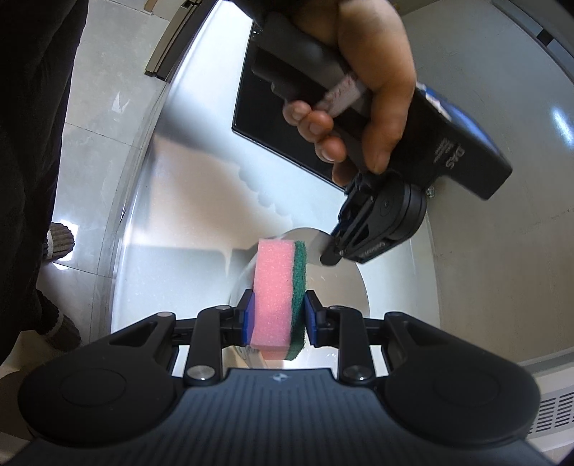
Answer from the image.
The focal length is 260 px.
[request] How far into the scene is point column 330, row 299, counting from the camera in m?
[reply] 0.270
[request] How far into the scene is point column 344, row 59, counting from the camera in m?
[reply] 0.124
[request] How far into the scene is point column 231, row 242, counting from the camera in m?
[reply] 0.271
[request] How far into the scene is point column 312, row 174, counting from the camera in m?
[reply] 0.407
[request] How far into the scene is point column 335, row 419, counting from the camera in m?
[reply] 0.040
